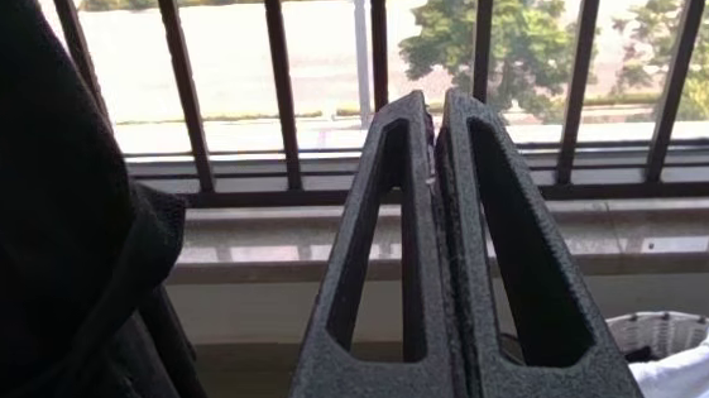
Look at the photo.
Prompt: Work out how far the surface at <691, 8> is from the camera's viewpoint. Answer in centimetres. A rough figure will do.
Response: about 102 centimetres

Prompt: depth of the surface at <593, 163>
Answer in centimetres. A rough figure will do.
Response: about 121 centimetres

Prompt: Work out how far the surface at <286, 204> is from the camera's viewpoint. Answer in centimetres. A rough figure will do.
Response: about 125 centimetres

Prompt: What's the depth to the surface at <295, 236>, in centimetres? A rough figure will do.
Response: about 124 centimetres

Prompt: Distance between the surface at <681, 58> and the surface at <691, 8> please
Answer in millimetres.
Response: about 74 millimetres

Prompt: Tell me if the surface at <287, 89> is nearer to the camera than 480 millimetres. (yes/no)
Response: no

